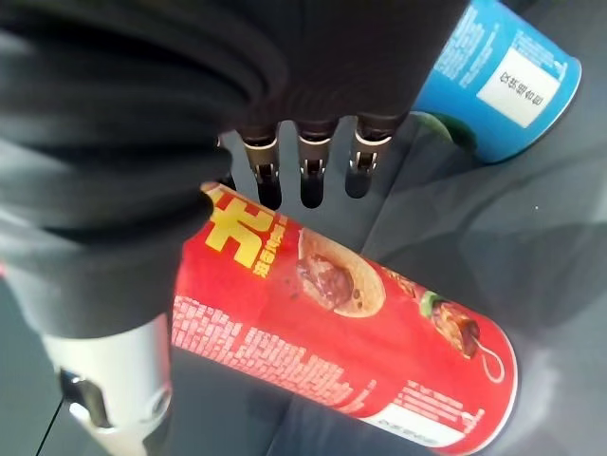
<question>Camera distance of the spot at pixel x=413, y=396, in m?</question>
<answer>That's 0.113 m.</answer>
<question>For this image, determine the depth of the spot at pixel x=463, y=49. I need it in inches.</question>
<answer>Around 6.1 in.</answer>
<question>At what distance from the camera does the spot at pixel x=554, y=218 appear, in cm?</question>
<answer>Around 13.7 cm.</answer>
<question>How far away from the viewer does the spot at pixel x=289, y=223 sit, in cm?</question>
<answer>Roughly 11.5 cm from the viewpoint.</answer>
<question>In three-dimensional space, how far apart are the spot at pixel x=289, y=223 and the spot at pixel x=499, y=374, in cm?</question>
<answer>My estimate is 10.4 cm.</answer>
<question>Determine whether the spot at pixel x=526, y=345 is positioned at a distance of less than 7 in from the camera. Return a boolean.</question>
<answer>True</answer>
